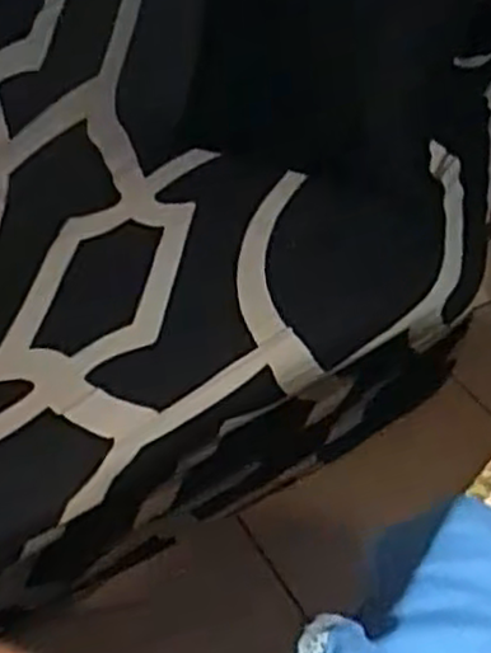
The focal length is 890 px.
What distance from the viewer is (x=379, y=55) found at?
1.25m

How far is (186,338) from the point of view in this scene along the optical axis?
101.4cm

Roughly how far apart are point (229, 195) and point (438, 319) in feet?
1.08

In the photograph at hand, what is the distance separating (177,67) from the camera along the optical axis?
125.0 centimetres

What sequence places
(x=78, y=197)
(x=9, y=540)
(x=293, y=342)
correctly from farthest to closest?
(x=78, y=197)
(x=293, y=342)
(x=9, y=540)

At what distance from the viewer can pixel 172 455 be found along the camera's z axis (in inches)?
38.96

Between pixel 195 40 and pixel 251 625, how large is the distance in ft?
2.61

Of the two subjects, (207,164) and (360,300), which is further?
(207,164)

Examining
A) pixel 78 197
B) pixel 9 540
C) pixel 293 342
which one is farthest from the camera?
pixel 78 197

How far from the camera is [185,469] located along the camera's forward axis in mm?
1012

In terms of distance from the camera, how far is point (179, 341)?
1013 millimetres

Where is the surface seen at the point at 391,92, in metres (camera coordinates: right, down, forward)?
(0.207, -0.335, 1.251)

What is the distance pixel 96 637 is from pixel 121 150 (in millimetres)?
635

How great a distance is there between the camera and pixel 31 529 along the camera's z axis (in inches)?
36.24

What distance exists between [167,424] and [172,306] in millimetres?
152

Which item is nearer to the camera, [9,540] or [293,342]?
[9,540]

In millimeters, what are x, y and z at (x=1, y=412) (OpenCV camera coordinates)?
(-256, 89, 942)

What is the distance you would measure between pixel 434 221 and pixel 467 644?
0.80m

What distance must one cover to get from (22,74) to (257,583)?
727 millimetres

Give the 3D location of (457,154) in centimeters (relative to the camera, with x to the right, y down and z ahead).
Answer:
(29.2, -23.9, 121.7)

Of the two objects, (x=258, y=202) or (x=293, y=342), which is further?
(x=258, y=202)

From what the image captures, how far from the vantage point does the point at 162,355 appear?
39.33 inches

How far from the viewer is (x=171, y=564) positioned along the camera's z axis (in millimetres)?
1130
